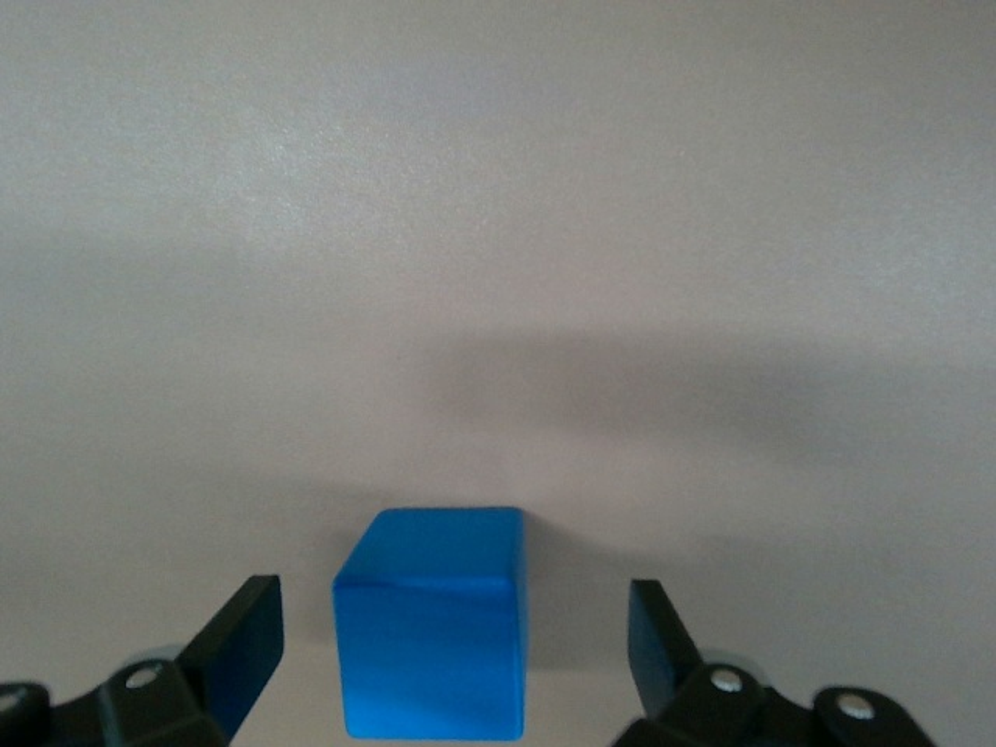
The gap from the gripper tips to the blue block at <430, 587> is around 0.5 inches.
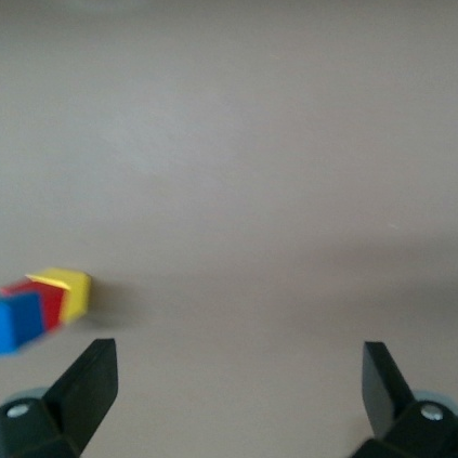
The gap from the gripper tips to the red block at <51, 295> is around 15.0 inches.
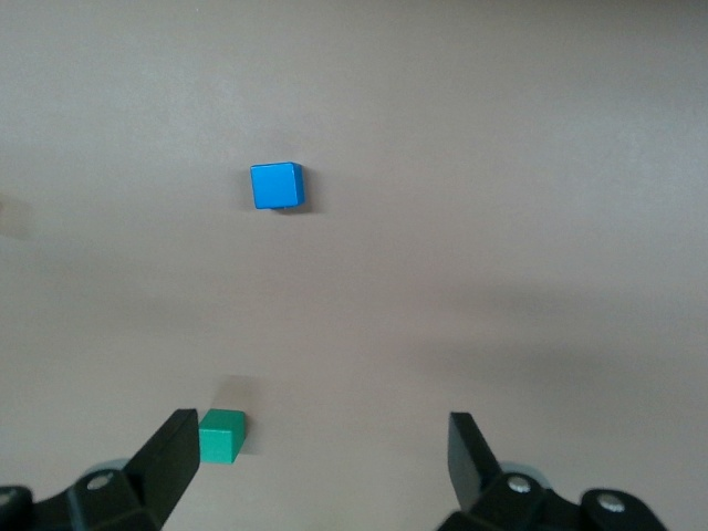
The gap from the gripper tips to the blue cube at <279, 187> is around 14.0 inches.
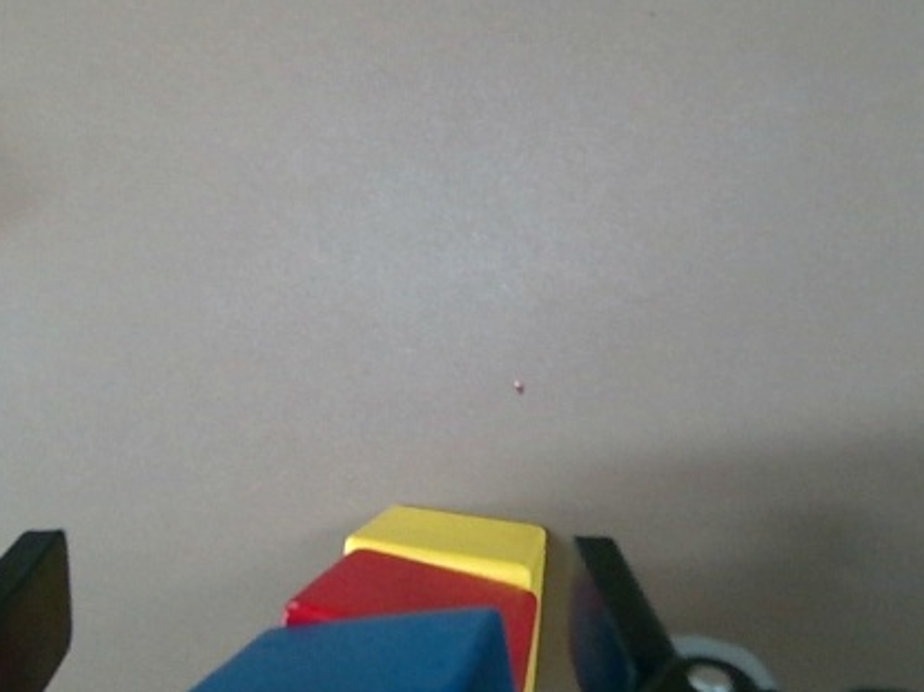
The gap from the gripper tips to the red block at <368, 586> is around 1.2 inches.
